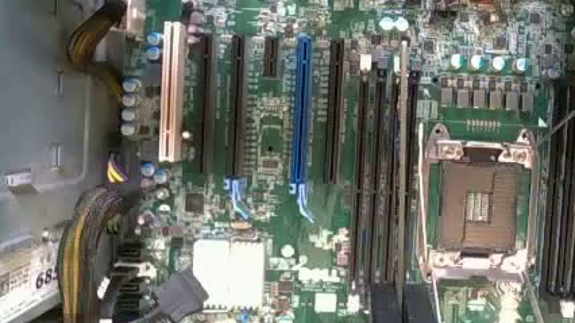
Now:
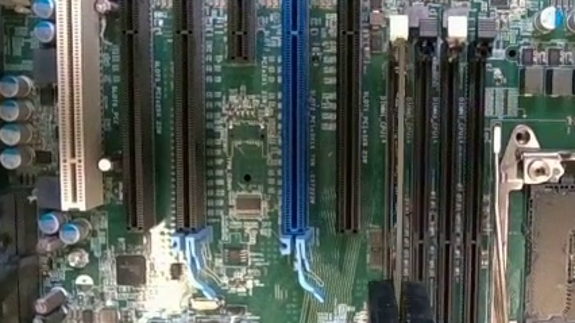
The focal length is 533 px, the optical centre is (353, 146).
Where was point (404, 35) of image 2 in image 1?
[368, 67]
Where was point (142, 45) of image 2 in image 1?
[211, 64]
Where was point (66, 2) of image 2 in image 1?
[170, 37]
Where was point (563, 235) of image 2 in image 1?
[462, 192]
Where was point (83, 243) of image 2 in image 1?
[166, 184]
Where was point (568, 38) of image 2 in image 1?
[469, 72]
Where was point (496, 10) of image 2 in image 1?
[426, 53]
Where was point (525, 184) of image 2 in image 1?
[439, 160]
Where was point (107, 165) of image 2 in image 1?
[187, 135]
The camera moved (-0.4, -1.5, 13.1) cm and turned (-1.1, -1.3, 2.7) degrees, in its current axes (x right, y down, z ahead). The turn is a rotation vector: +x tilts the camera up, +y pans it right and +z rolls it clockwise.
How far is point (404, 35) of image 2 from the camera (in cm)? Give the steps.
Match in image 1: (368, 67)
Lens distortion: small
Without the rotation = (368, 67) rotated by (1.1, 1.3, -2.7) degrees = (376, 56)
Disparity in x = 376 − 404 = -28 px
Pixels from centre = 376 − 353 = 23 px
Depth = (focal length × move right − pixels from centre × move ahead) ÷ disparity = (533 × (-0.4) − 23 × 13.1) ÷ (-28) = (-213.2 − 301.3) ÷ (-28) = -514.5 ÷ (-28) = 18.4 cm
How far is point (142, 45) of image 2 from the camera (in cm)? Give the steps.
Match in image 1: (211, 64)
Lens distortion: small
Without the rotation = (211, 64) rotated by (1.1, 1.3, -2.7) degrees = (220, 60)
Disparity in x = 220 − 142 = 78 px
Pixels from centre = 220 − 353 = -133 px
Depth = (focal length × move right − pixels from centre × move ahead) ÷ disparity = (533 × (-0.4) − (-133) × 13.1) ÷ 78 = (-213.2 − (-1742.3)) ÷ 78 = 1529.1 ÷ 78 = 19.6 cm
